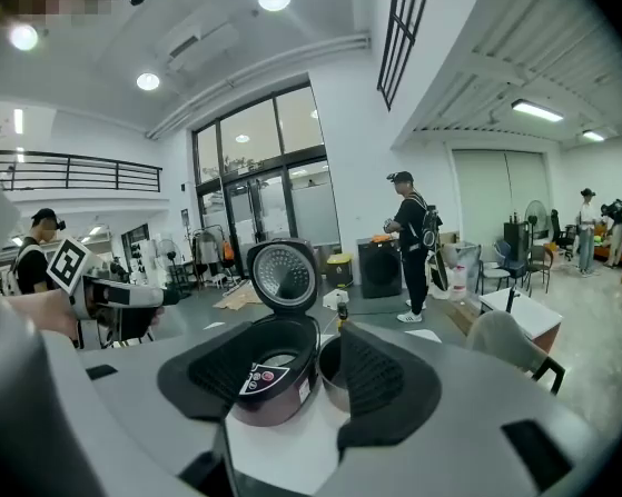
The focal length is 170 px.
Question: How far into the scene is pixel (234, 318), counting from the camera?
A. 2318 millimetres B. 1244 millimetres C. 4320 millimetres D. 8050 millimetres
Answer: A

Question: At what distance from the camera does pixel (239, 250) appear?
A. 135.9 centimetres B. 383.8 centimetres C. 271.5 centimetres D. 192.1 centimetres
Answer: B

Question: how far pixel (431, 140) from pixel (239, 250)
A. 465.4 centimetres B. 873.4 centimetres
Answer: A

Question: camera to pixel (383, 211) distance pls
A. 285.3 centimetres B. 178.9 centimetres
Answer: A

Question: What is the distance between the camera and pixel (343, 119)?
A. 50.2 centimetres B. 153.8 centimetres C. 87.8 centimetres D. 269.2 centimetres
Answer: D

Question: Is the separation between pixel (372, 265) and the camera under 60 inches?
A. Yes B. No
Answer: B

